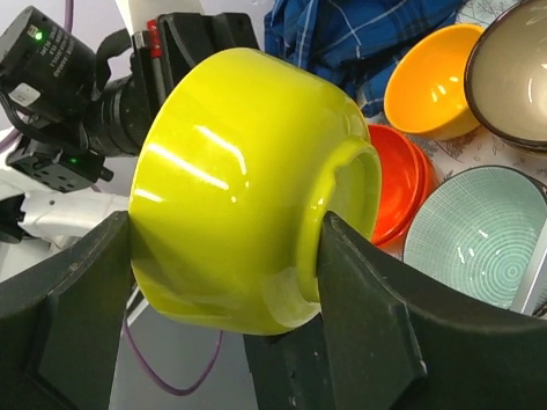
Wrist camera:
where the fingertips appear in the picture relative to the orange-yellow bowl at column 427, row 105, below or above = below
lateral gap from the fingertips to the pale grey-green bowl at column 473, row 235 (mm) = right: 183
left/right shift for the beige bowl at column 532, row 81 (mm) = right: 226
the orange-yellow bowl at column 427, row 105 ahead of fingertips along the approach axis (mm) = 248
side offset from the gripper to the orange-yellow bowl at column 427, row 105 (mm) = right: 193
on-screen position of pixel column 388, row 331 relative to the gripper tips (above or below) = below
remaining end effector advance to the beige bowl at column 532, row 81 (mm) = 181
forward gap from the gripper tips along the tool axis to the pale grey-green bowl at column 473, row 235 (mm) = 95
